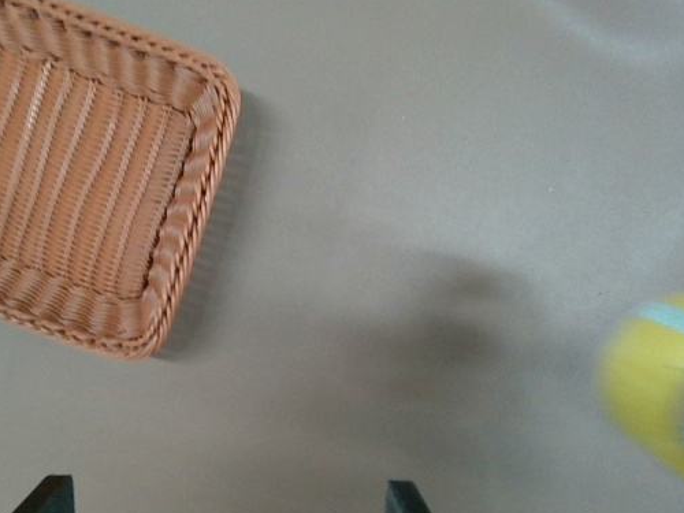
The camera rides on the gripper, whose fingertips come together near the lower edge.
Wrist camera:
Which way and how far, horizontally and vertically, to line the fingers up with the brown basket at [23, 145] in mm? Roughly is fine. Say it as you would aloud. left one hundred ninety-eight millimetres, then up one hundred seventy-six millimetres
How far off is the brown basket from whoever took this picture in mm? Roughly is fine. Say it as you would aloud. four hundred fifty-five millimetres
